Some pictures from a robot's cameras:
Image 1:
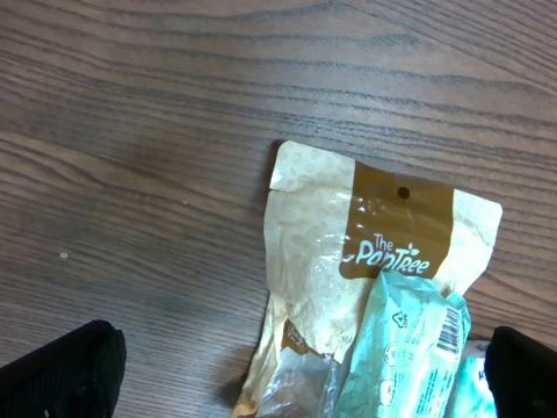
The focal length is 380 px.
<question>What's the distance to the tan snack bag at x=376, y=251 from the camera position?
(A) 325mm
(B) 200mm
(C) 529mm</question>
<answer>B</answer>
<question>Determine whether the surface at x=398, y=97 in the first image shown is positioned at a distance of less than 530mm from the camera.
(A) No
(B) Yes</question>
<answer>B</answer>
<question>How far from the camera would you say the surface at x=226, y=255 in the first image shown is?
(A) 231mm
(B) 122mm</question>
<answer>A</answer>
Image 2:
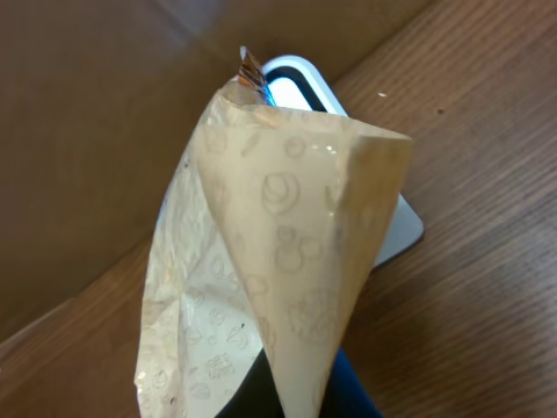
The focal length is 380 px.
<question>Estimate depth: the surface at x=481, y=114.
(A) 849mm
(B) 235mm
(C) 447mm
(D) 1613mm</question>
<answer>B</answer>
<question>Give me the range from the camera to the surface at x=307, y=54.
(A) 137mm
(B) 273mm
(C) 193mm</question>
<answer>B</answer>
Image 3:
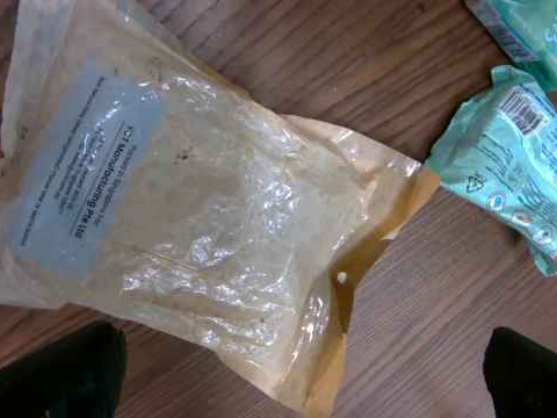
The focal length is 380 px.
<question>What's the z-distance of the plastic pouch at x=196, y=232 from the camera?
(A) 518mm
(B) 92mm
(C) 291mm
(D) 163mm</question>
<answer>D</answer>
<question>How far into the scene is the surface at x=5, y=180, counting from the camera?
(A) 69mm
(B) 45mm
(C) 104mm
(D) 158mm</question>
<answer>D</answer>
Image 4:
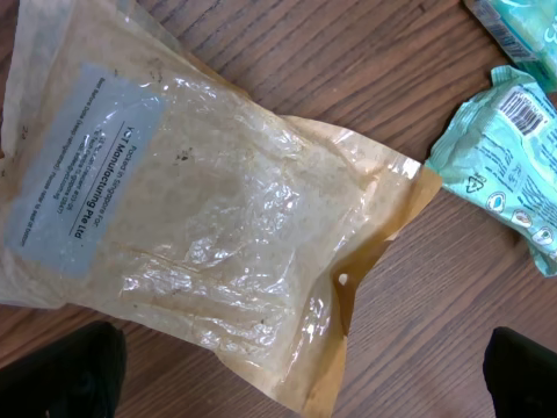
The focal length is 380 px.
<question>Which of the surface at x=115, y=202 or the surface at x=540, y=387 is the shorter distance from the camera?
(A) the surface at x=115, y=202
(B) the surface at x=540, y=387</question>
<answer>B</answer>
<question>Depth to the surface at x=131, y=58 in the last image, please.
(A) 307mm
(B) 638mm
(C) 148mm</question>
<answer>C</answer>
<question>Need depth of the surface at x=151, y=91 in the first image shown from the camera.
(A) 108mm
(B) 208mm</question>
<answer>B</answer>
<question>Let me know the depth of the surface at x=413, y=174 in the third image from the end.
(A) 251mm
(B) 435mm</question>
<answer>A</answer>
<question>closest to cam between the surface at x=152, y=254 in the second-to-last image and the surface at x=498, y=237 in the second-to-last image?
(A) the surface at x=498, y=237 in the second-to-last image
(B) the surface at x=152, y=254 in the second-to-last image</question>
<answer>B</answer>
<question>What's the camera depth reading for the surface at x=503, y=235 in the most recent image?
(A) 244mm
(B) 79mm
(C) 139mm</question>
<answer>A</answer>
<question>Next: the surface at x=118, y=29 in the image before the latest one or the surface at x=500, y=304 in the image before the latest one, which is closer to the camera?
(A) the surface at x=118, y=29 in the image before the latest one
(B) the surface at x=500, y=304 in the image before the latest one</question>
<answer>A</answer>
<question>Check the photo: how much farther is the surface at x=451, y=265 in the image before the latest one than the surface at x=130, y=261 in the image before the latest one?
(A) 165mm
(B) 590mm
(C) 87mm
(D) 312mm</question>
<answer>C</answer>
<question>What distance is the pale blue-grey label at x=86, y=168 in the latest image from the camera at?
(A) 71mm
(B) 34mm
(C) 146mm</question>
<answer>C</answer>
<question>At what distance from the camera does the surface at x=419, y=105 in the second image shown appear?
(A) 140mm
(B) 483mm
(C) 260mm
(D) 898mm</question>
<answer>C</answer>
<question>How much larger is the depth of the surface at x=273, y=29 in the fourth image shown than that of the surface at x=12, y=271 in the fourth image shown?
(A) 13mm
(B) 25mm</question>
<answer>B</answer>
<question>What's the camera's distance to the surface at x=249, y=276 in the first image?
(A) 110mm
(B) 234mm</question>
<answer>B</answer>
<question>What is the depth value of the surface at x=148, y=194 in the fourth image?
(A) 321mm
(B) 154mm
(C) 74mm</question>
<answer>B</answer>
